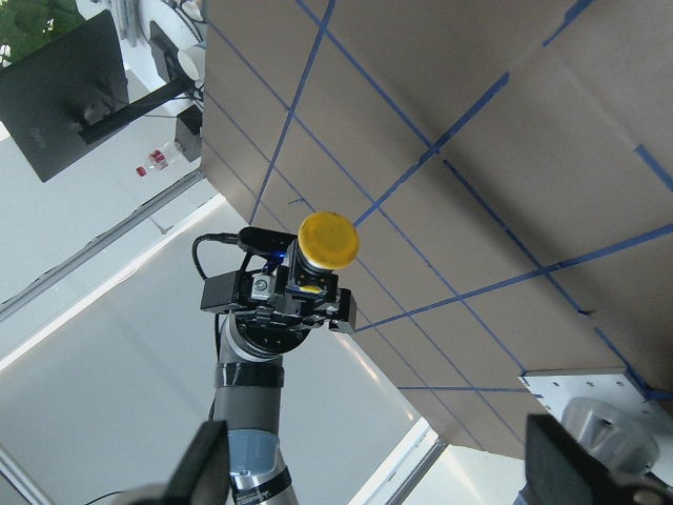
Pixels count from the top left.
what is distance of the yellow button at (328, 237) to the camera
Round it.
32 cm.
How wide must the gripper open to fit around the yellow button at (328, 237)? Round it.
4 cm.
